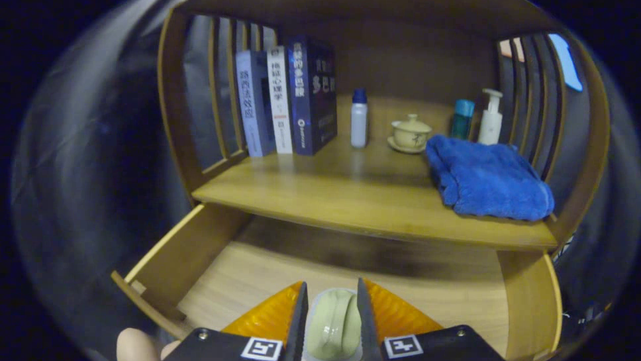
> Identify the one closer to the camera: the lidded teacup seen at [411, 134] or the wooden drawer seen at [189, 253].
That would be the wooden drawer.
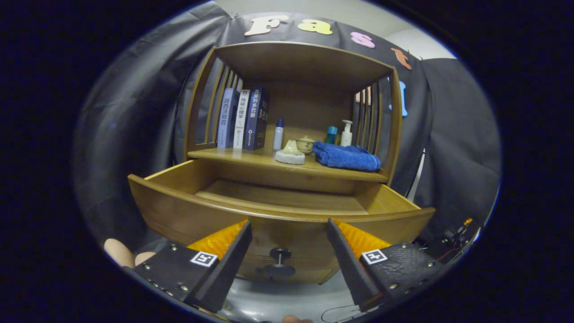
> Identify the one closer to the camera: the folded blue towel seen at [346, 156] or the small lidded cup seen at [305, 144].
That would be the folded blue towel.
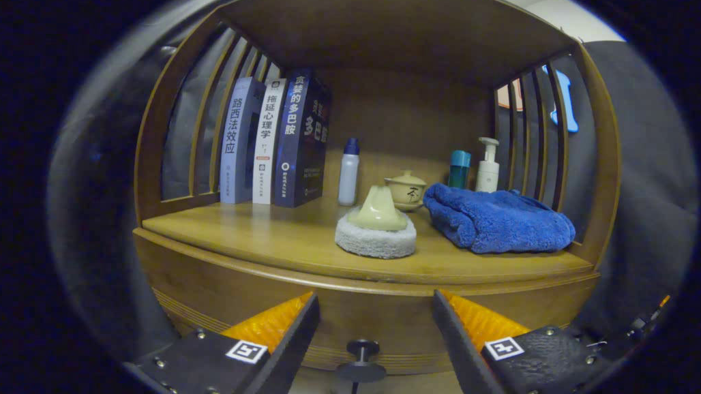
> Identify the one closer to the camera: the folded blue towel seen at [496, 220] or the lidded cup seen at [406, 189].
That would be the folded blue towel.
